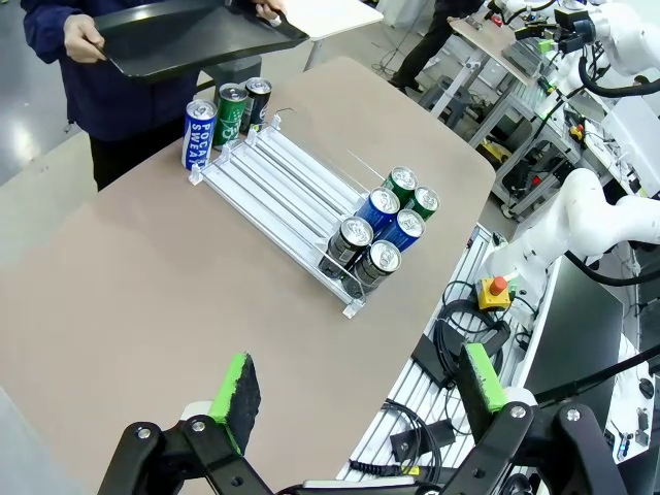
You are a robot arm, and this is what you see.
[request] Camera-wise, pixel <225, 365> or pixel <623, 208>, which is closer?
[reply] pixel <225, 365>
[request] Compute the depth difference, pixel <350, 72> minus pixel <26, 298>. In inches, please. Number only.
[reply] 22.7
[request] which one is more distant pixel <411, 391> or pixel <326, 257>
[reply] pixel <411, 391>
[request] How far back from the lens is the table at <135, 310>, in inches? Number only.
[reply] 19.6
